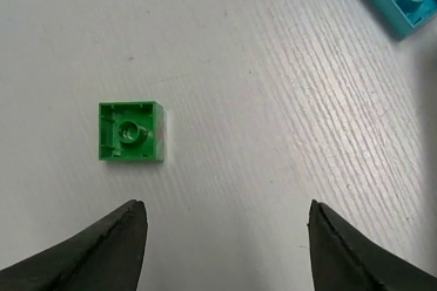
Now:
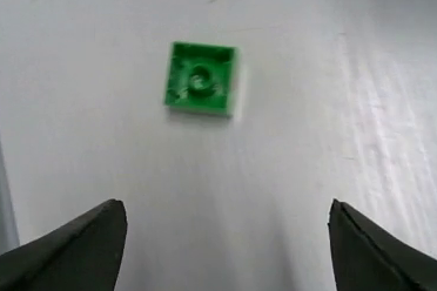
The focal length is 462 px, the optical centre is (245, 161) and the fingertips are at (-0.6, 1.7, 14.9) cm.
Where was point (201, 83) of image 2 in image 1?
[131, 136]
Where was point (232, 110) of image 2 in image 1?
[162, 155]
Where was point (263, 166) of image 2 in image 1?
[199, 198]
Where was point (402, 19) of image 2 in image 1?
[299, 53]
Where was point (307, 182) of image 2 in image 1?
[240, 206]
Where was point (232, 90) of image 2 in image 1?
[159, 138]
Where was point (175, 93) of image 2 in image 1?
[109, 147]
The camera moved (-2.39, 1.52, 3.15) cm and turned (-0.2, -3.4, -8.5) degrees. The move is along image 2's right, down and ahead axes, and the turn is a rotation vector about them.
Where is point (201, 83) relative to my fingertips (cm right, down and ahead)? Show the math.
In image 1: (131, 136)
Lens distortion: small
With the camera's turn undone = (131, 136) rotated by (0.2, 3.4, 8.5) degrees = (165, 120)
Parallax in y = 120 - 83 = 37 px
Pixels from centre = 120 - 161 = -41 px
Depth = (focal length * move down - pixels from centre * move ahead) / parallax = (462 * 1.52 - (-41) * 3.15) / 37 = (702.24 - (-129.15)) / 37 = 831.39 / 37 = 22.5 cm
Right of the camera = (x - centre x) * depth / focal length = (201 - 245) * 22.5 / 462 = -2.1 cm
Down from the camera = (y - centre y) * depth / focal length = (83 - 161) * 22.5 / 462 = -3.8 cm
From the fingertips = (right, down, depth) - fingertips = (-2.1, -3.8, 22.5) - (-0.6, 1.7, 14.9) = (-1.5, -5.5, 7.6) cm
Between the fingers? no
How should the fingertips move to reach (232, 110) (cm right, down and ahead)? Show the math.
In image 1: (162, 155)
Lens distortion: small
With the camera's turn undone = (162, 155) rotated by (0.2, 3.4, 8.5) degrees = (192, 143)
Parallax in x = 192 - 232 = -40 px
Pixels from centre = 192 - 245 = -53 px
Depth = (focal length * move right - pixels from centre * move ahead) / parallax = (462 * (-2.39) - (-53) * 3.15) / (-40) = (-1104.18 - (-166.95)) / (-40) = -937.23 / (-40) = 23.4 cm
Right of the camera = (x - centre x) * depth / focal length = (232 - 245) * 23.4 / 462 = -0.7 cm
Down from the camera = (y - centre y) * depth / focal length = (110 - 161) * 23.4 / 462 = -2.6 cm
From the fingertips = (right, down, depth) - fingertips = (-0.7, -2.6, 23.4) - (-0.6, 1.7, 14.9) = (-0.1, -4.3, 8.5) cm
Between the fingers? no
